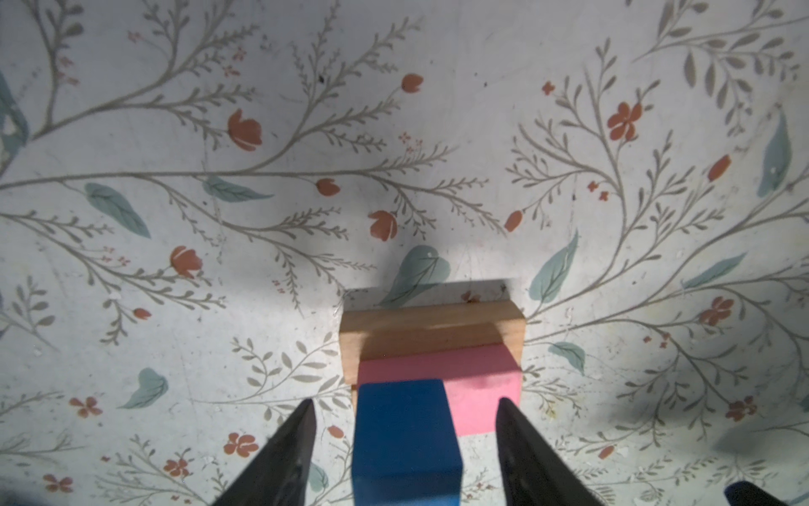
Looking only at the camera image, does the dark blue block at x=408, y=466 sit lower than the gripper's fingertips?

Yes.

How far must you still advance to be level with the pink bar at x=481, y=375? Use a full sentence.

Projected onto the approach axis, the distance from the fingertips to the pink bar at x=481, y=375 comes to 12mm.

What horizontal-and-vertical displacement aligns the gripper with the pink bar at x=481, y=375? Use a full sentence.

Aligning the claw with the pink bar at x=481, y=375 in the end effector's frame takes 29mm right and 4mm up.

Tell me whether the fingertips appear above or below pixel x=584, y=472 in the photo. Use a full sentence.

In the photo, the fingertips are above pixel x=584, y=472.

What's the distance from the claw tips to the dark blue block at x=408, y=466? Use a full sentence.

Right now, the dark blue block at x=408, y=466 is 21mm from the gripper tips.

